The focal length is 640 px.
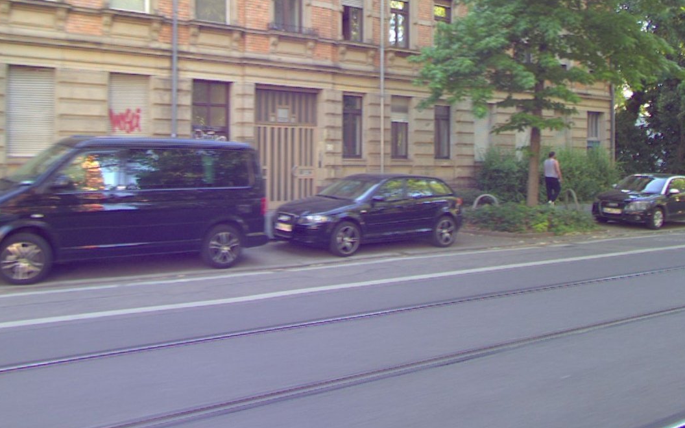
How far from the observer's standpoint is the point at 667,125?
31439 millimetres

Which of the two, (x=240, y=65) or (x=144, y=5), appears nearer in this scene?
(x=144, y=5)

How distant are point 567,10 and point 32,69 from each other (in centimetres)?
1272

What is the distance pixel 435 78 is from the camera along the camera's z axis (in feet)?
47.7

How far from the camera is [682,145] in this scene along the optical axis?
31678 millimetres

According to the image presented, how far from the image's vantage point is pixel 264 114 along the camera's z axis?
60.8 ft

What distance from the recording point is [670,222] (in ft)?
60.7

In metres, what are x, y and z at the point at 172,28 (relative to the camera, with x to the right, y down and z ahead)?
(-4.50, -4.71, 16.25)

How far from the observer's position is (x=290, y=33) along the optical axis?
18.3 m

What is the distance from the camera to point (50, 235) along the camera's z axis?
8.67m

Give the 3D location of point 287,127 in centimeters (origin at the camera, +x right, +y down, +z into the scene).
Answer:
(-167, -250, 1903)

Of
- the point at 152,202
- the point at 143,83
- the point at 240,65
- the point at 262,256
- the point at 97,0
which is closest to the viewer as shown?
the point at 152,202

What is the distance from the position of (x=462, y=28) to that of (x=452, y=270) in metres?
8.17

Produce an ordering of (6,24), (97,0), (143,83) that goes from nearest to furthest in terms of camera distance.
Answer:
(6,24)
(97,0)
(143,83)

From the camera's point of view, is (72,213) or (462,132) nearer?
(72,213)

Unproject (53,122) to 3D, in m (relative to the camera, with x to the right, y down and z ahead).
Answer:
(-6.95, -2.08, 14.66)

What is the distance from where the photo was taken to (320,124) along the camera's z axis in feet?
63.5

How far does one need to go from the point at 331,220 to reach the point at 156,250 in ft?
10.4

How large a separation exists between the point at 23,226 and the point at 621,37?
13.3 metres

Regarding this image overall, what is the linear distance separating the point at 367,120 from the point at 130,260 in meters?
11.9

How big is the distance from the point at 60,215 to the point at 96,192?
584mm

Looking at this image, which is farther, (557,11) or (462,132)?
(462,132)

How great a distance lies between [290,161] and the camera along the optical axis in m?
20.9
